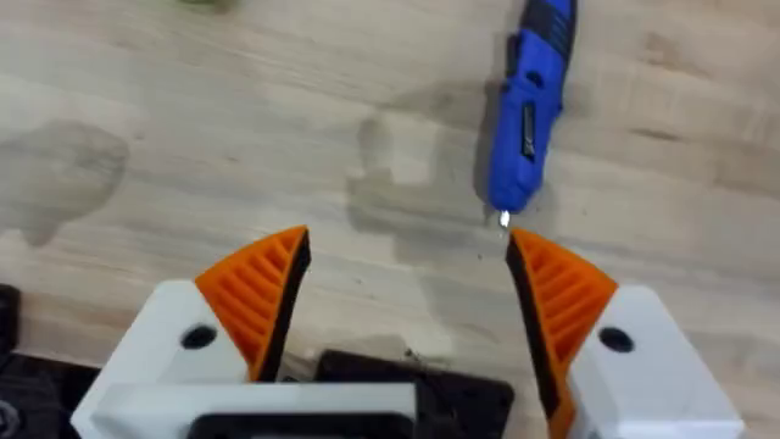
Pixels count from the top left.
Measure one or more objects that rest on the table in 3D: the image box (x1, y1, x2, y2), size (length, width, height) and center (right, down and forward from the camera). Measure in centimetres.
1. black plastic part: [506, 34, 522, 78]; [3.5, 0.7, 2.3]; [10.5, -14.2, 38.3] cm

